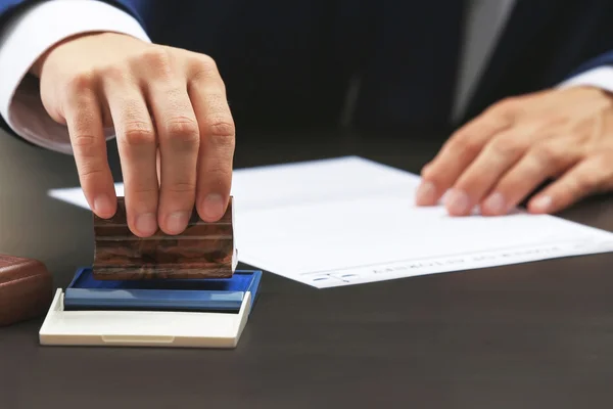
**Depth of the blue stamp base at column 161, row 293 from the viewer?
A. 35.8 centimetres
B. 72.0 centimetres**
B

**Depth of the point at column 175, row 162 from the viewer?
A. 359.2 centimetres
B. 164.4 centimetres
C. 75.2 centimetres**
C

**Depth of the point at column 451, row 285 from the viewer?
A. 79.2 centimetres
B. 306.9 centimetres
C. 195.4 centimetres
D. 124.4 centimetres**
A

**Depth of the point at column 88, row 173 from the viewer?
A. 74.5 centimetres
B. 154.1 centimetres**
A

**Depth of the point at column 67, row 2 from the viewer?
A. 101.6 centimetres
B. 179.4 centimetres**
A

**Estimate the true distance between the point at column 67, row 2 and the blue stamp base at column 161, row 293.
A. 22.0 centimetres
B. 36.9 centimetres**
B

